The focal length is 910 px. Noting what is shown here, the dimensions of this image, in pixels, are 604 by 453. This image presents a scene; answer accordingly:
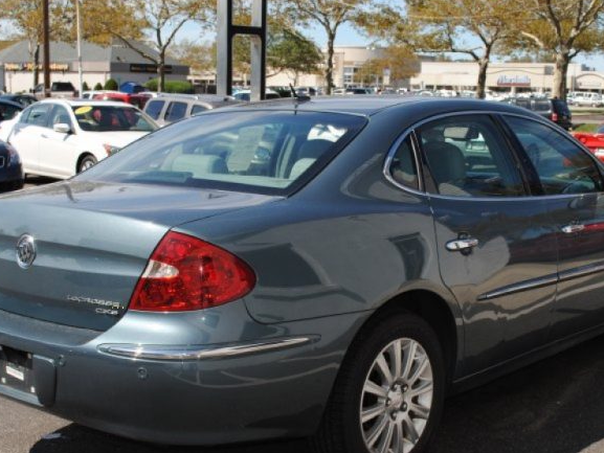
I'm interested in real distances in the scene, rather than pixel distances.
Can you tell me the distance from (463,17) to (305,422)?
48250mm

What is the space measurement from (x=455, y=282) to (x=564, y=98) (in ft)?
159

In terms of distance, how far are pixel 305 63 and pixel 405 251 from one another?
251 ft

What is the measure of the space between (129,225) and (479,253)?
1.68 meters

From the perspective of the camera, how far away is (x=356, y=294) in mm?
3539

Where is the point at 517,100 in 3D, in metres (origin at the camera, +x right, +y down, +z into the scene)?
(8.98, -5.23, 37.93)

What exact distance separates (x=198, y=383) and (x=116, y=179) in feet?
4.82

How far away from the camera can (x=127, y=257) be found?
3.32 m

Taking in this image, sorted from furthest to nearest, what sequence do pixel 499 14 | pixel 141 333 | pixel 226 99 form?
pixel 499 14 > pixel 226 99 > pixel 141 333

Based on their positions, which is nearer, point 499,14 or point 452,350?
point 452,350

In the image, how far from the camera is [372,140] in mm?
4051

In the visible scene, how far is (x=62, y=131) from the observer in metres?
14.5

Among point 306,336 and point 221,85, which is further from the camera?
point 221,85

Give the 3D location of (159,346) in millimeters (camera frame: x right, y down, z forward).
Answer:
(-497, 420, 3178)

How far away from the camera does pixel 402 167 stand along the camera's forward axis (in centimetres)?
411

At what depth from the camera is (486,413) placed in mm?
4773

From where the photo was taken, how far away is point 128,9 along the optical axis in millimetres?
57495

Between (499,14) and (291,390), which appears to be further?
(499,14)

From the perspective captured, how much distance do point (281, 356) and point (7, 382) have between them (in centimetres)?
113

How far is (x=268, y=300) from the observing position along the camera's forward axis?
329cm

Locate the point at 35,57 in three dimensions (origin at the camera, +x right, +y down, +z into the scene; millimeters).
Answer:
(-19550, -12411, 67592)

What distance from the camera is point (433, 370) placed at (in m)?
3.97

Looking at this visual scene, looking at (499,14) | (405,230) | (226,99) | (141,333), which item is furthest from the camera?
(499,14)
